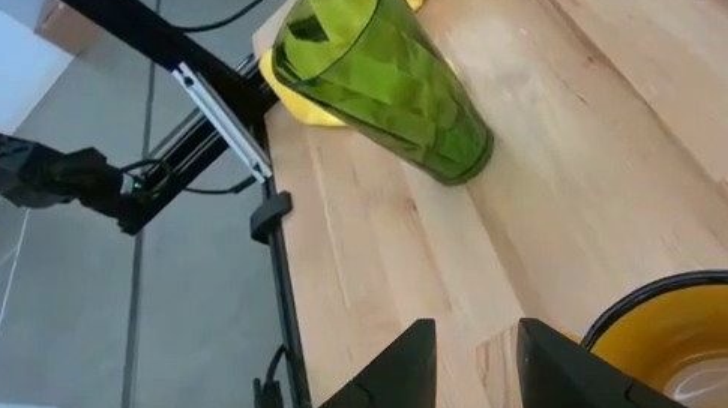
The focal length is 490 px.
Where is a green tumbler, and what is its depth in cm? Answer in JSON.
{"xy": [359, 60], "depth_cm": 27.2}
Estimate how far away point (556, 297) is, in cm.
31.6
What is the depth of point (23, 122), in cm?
424.7
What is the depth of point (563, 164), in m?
0.35
